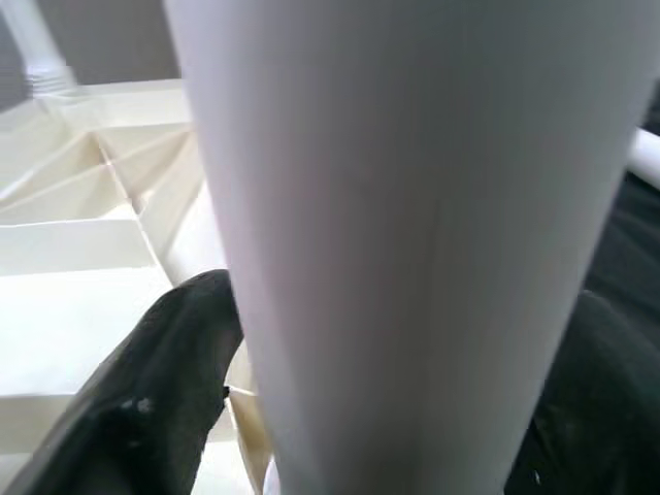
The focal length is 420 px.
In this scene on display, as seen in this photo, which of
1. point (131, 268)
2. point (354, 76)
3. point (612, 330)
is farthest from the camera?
point (131, 268)

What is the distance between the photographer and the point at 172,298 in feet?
0.237

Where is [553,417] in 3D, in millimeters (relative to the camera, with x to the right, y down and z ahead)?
(36, 28, 65)

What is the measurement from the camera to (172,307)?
7.0 centimetres

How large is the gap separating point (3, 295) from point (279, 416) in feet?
0.658

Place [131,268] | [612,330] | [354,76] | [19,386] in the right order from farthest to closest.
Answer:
[131,268]
[19,386]
[612,330]
[354,76]

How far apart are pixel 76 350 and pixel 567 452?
176 millimetres

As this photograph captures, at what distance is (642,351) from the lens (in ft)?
0.200

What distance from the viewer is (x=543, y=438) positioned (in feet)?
0.217

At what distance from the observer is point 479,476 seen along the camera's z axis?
6.6 centimetres

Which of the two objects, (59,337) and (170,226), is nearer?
(59,337)

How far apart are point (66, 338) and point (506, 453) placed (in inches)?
6.96

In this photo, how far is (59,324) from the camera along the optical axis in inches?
7.21

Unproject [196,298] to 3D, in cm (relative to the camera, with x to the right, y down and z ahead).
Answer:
(-2.4, 1.0, 7.3)

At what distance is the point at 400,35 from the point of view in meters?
0.041

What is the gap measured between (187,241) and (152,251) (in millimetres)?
19

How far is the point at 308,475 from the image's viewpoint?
0.222 ft

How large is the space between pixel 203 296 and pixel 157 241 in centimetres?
17.2

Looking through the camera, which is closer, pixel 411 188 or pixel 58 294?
pixel 411 188

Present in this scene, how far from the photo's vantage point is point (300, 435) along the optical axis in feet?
0.213

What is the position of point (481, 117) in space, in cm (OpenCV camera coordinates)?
(1.6, -1.3, 4.4)

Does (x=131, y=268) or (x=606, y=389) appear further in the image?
(x=131, y=268)

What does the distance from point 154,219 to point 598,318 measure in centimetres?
23.2
